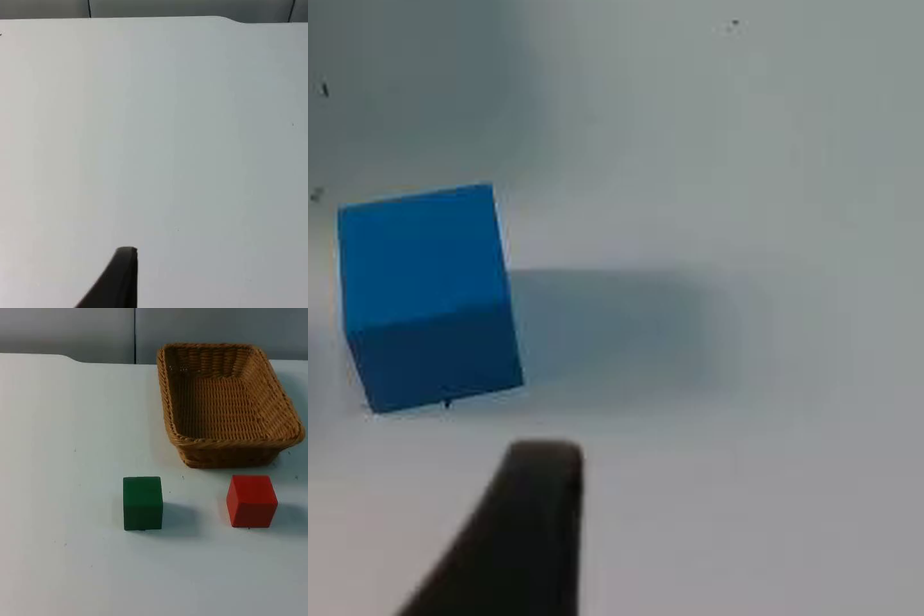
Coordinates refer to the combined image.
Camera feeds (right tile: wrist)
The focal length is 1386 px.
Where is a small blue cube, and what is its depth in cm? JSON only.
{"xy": [429, 293], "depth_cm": 42.1}
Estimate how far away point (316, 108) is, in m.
0.542
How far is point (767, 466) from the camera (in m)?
0.435
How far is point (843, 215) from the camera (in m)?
0.498
